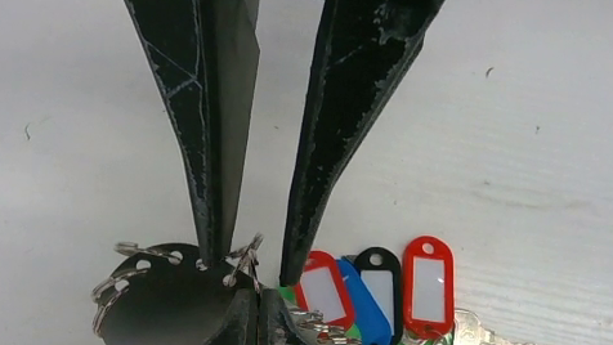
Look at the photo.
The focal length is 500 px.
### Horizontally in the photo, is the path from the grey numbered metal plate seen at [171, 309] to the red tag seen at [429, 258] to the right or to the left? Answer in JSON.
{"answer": "right"}

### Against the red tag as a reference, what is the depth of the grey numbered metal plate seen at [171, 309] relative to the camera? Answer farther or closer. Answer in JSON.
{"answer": "closer"}

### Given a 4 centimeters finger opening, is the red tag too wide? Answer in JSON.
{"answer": false}

